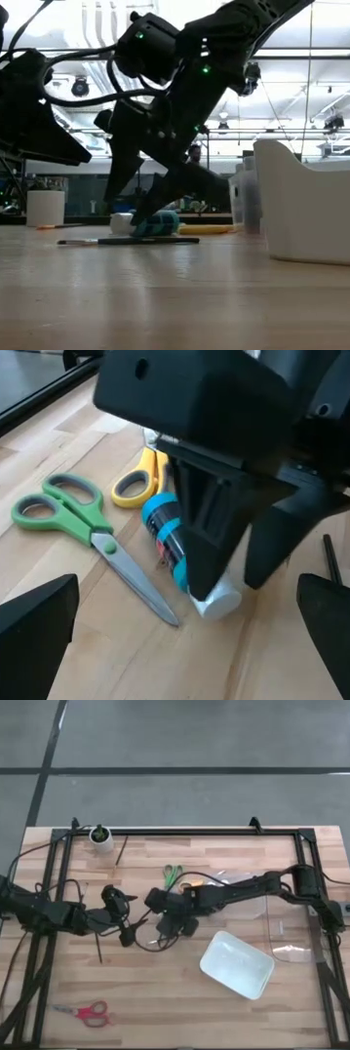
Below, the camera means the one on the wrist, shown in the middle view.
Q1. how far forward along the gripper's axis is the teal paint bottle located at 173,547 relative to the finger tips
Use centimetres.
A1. 10.4 cm

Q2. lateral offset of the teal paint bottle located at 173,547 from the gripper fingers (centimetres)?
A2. 0.2 cm to the left

